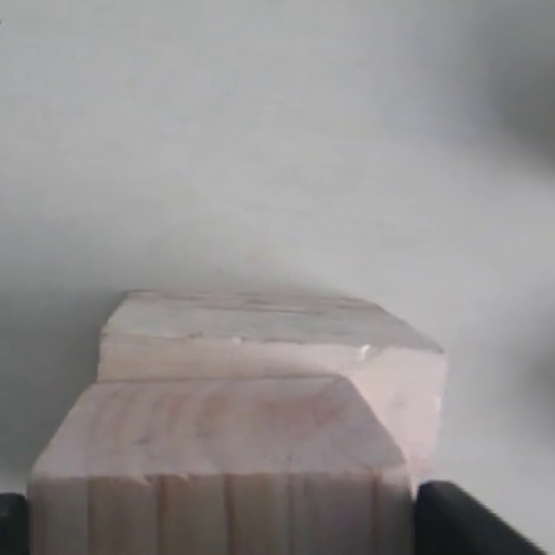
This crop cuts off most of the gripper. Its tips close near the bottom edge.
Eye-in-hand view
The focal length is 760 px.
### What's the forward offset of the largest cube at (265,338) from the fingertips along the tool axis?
6.4 cm

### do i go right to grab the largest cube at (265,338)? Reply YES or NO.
YES

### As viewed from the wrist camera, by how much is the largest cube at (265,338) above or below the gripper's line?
Up 1.1 cm

